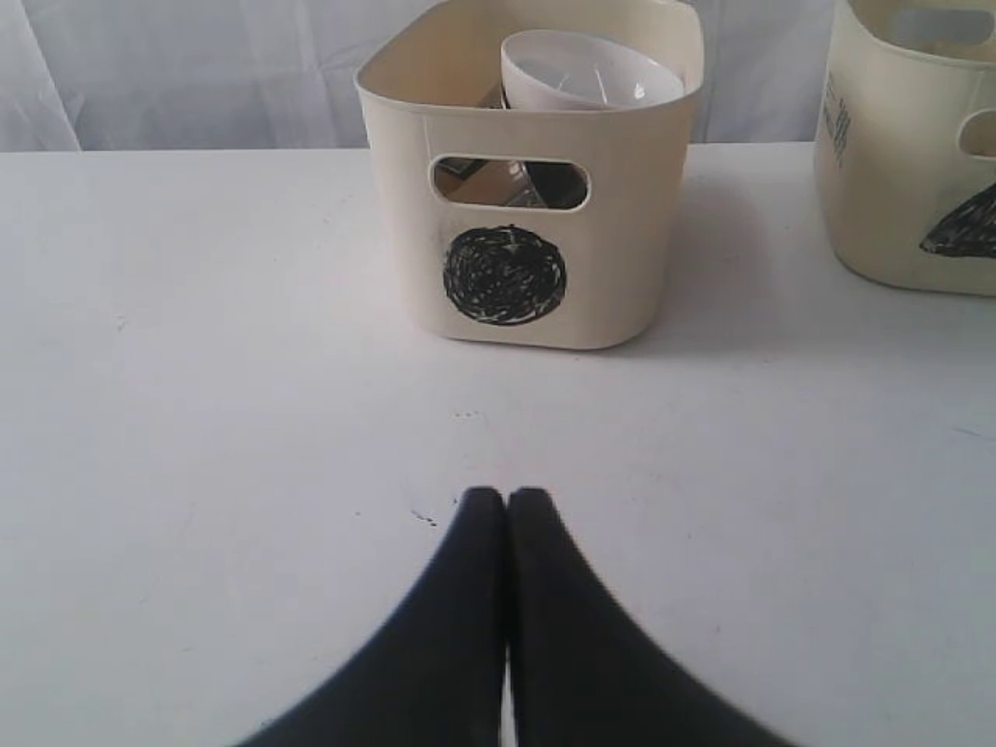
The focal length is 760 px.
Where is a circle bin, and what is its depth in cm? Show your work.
Pixel: (495, 273)
Opposite edges: (375, 174), (680, 174)
Size in pixels = 680 - 375 = 305 px
Physical size ≈ 15.5 cm
Depth = focal length * physical size / size in pixels = 760 * 15.5 / 305 = 38.6 cm
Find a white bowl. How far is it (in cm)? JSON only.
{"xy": [554, 70], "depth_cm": 48.0}
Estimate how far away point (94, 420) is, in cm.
39.9
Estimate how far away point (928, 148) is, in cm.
42.0
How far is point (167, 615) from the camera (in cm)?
29.9
